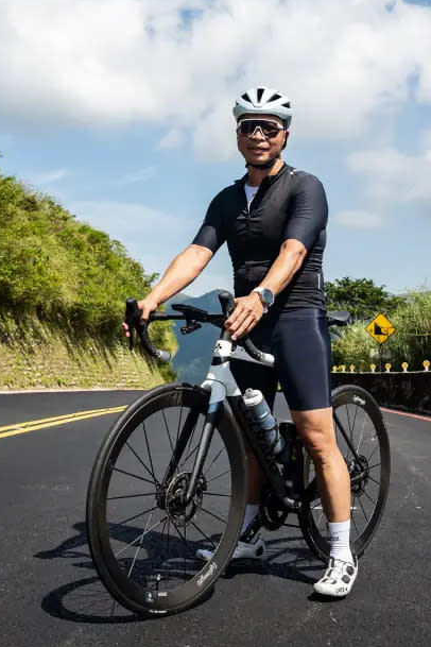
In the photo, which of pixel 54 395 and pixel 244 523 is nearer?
pixel 244 523

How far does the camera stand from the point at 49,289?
29.6 meters

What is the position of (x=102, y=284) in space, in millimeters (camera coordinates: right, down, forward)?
(-4915, -1735, 37798)

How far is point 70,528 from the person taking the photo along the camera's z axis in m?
5.15

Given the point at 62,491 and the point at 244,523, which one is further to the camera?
the point at 62,491

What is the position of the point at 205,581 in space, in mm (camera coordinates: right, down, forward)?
(-44, 1096, 3932)

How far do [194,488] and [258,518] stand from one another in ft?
2.20

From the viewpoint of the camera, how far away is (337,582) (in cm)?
411

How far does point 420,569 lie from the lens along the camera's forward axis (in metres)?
4.70

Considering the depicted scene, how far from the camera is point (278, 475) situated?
4.23 meters

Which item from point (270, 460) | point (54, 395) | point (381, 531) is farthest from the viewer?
point (54, 395)

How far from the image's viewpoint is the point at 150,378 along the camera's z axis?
46.5 meters

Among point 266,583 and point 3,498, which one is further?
point 3,498

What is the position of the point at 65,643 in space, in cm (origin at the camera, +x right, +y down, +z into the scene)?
(-54, 114, 332)

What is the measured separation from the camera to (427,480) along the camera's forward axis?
825 centimetres

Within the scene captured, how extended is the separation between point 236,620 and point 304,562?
46.2 inches

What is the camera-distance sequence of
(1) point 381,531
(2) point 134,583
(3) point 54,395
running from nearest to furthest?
(2) point 134,583 → (1) point 381,531 → (3) point 54,395

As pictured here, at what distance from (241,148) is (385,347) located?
35.2 meters

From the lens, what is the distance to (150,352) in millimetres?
3859

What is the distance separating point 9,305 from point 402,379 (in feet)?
41.3

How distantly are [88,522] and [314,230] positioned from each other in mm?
1676

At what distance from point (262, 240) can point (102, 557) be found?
165cm

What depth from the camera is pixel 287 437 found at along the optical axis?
14.5 ft
